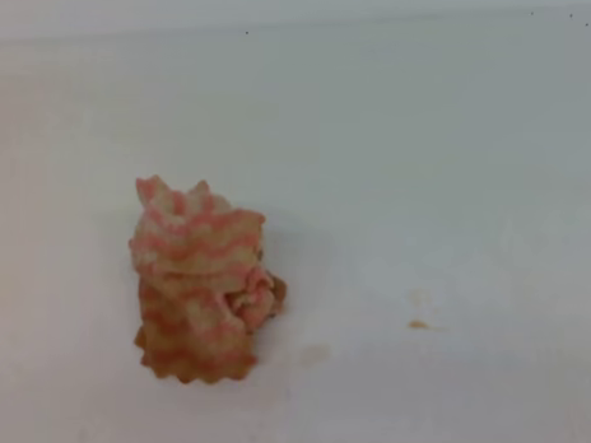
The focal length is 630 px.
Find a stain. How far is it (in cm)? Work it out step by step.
Position in the image: (313, 354)
Edges: (298, 358), (330, 350)
Span in pixels = √((330 − 298)² + (358 − 350)²) = 33 px
True span ≈ 1.4 cm
Distance from the camera = focal length × true span / span in pixels = 630 × 1.4 / 33 = 26.7 cm
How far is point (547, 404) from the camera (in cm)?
26.3
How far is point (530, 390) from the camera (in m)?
0.267
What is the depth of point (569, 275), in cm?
31.8
